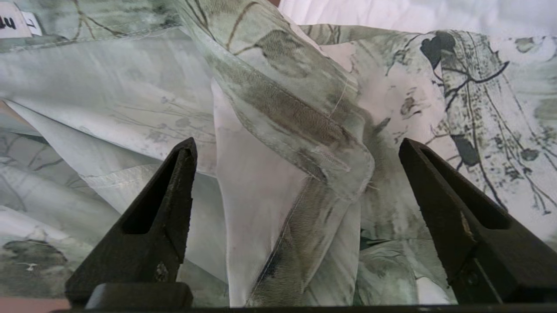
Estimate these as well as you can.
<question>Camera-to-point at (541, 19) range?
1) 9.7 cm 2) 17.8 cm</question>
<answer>2)</answer>
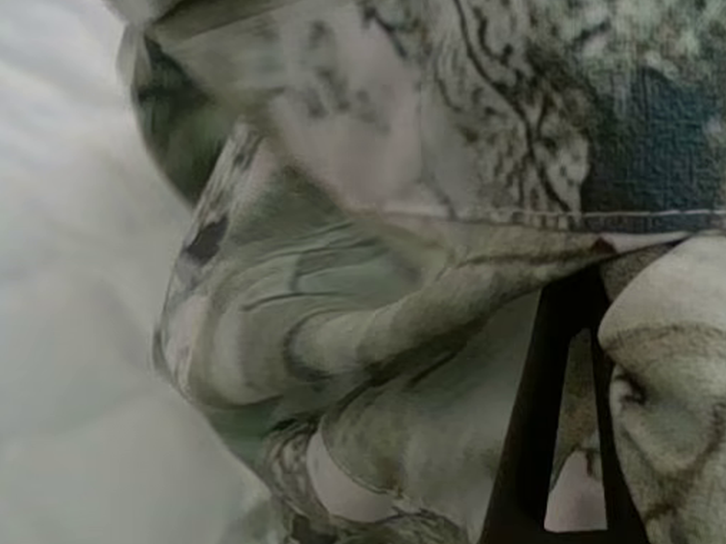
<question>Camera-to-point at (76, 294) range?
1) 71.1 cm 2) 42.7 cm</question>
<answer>2)</answer>
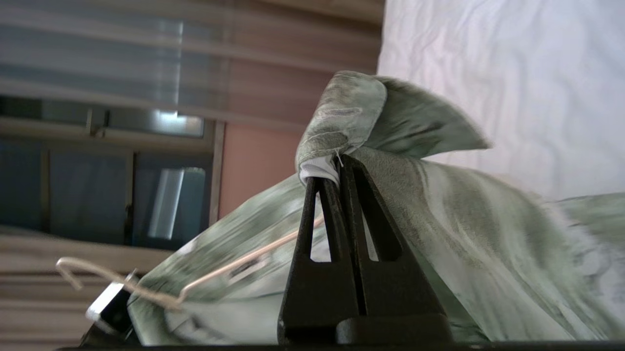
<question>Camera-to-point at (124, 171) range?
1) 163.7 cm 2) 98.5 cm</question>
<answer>1)</answer>
